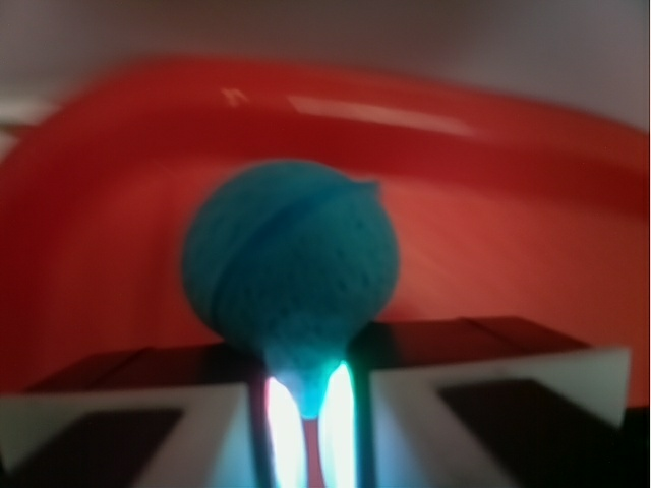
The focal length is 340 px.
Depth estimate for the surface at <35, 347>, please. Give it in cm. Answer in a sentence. That's 9.3 cm.
